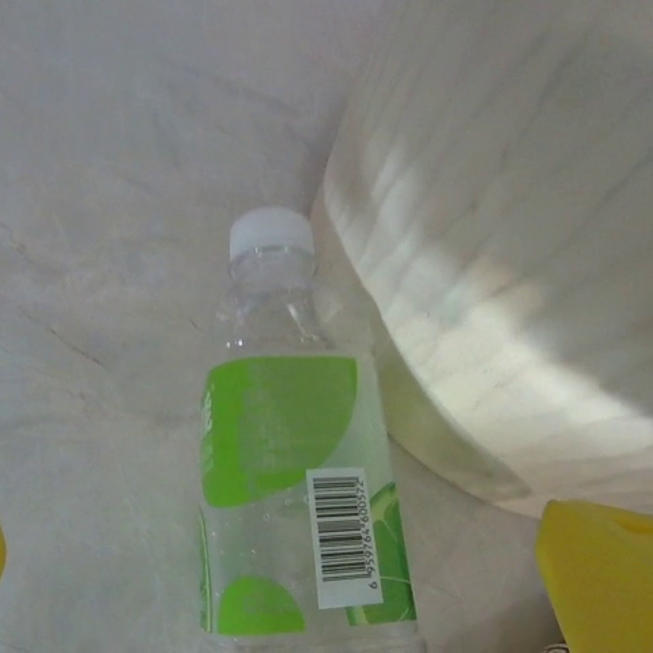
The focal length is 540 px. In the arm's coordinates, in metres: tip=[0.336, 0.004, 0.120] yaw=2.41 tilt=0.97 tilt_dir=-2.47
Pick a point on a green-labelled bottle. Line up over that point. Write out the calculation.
Green-labelled bottle: pixel (293, 504)
Going straight down, the gripper lands at: (220, 559)
Gap right in the image ≈ 0.017 m
Gap up in the image ≈ 0.014 m
Image right, in the arm's axes = (cos(yaw), sin(yaw)) = (cos(2.41), sin(2.41)) = (-0.744, 0.668)
Image up, in the arm's axes = (-sin(yaw), cos(yaw)) = (-0.668, -0.744)
Move = gap right × image right + gap up × image up = 0.017 × (-0.744, 0.668) + 0.014 × (-0.668, -0.744) = (-0.022, 0.001) m
New position = tip + move = (0.336, 0.004) + (-0.022, 0.001) = (0.314, 0.005) m
Length of the move = √((-0.022)² + 0.001²) = 0.022 m
Already lined up (within 0.02 m)? 0.022 ≥ 0.02, so no
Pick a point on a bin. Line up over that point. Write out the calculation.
Bin: pixel (517, 245)
Going straight down, the gripper lands at: (220, 559)
Gap right in the image ≈ 0.051 m
Gap up in the image ≈ 0.057 m
Image right, in the arm's axes = (cos(yaw), sin(yaw)) = (cos(2.41), sin(2.41)) = (-0.744, 0.668)
Image up, in the arm's axes = (-sin(yaw), cos(yaw)) = (-0.668, -0.744)
Move = gap right × image right + gap up × image up = 0.051 × (-0.744, 0.668) + 0.057 × (-0.668, -0.744) = (-0.076, -0.008) m
New position = tip + move = (0.336, 0.004) + (-0.076, -0.008) = (0.260, -0.004) m
Length of the move = √((-0.076)² + (-0.008)²) = 0.076 m
Already lined up (within 0.02 m)? 0.076 ≥ 0.02, so no
